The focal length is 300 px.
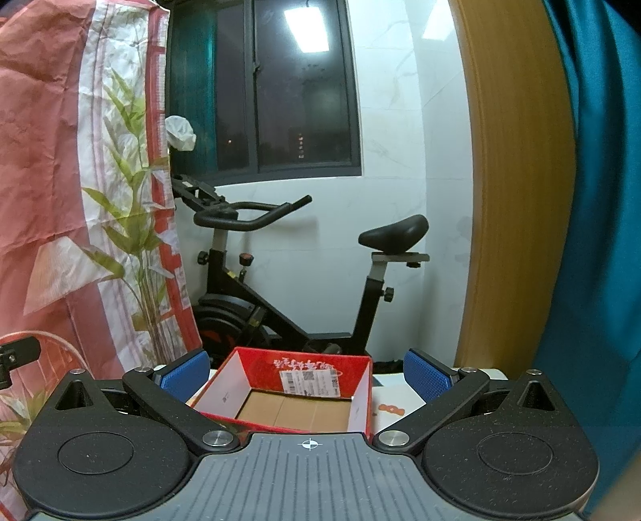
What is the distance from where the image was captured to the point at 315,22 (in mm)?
1090

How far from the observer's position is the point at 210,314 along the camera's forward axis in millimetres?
1134

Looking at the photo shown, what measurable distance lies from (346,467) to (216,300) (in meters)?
1.12

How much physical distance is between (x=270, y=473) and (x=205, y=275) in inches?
55.20

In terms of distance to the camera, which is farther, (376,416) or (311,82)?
(311,82)

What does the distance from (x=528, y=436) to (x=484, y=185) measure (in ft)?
2.23

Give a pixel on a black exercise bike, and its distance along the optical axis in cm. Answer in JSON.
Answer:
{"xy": [266, 308], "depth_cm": 111.9}

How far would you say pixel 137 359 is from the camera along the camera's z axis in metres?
0.71

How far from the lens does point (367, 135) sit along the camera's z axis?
1.12 m

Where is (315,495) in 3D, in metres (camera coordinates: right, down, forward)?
(0.001, 0.039, 0.044)

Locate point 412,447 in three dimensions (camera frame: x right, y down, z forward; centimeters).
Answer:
(2.4, 3.9, 5.8)

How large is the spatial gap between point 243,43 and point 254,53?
11.4cm

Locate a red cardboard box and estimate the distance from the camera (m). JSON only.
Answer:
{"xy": [297, 397], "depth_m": 0.661}

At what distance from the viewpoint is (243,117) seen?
4.366ft

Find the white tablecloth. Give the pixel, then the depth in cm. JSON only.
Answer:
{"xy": [391, 409], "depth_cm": 60.7}

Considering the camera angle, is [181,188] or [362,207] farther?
[362,207]

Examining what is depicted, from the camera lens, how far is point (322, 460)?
54 millimetres

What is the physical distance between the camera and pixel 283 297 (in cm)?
139.8

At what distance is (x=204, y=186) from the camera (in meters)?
1.09
